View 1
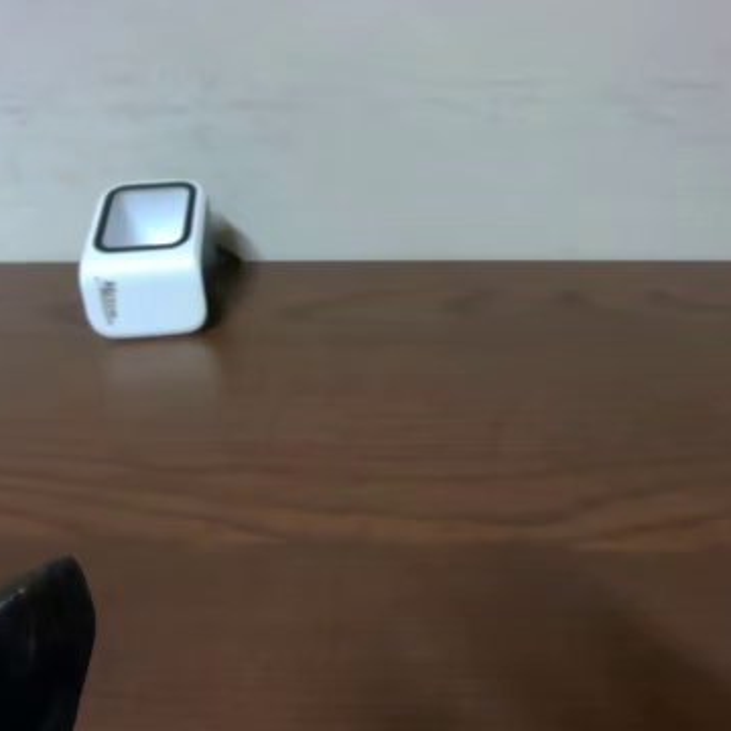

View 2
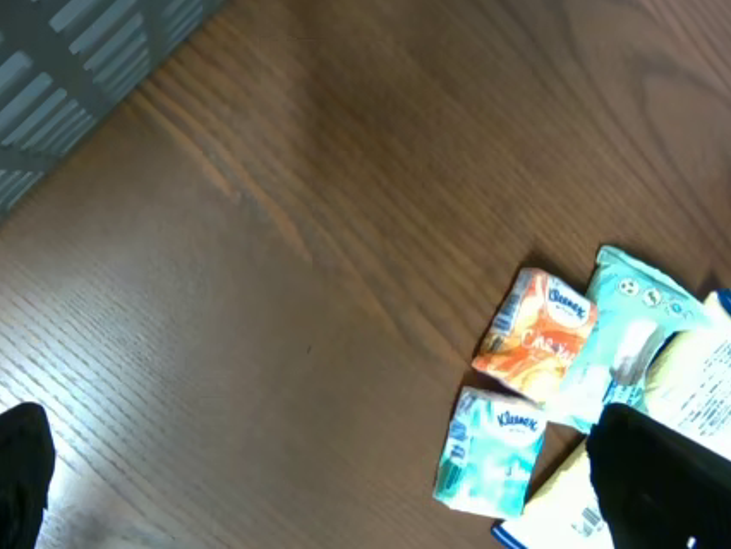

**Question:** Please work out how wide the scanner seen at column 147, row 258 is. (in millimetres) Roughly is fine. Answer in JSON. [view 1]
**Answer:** {"answer_mm": 90}

